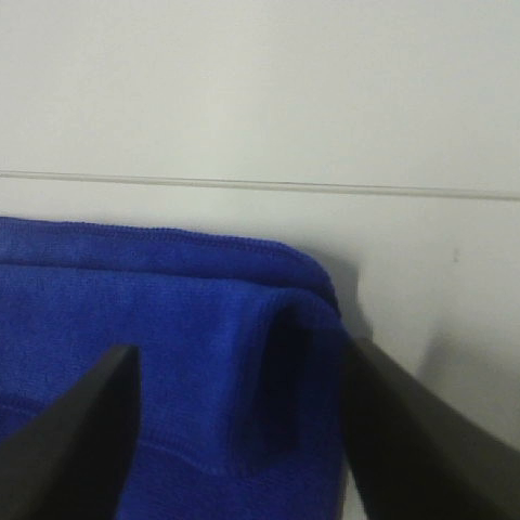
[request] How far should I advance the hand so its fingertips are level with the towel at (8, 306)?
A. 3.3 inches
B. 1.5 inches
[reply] A.
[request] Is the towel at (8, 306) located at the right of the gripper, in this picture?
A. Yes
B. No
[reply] B.
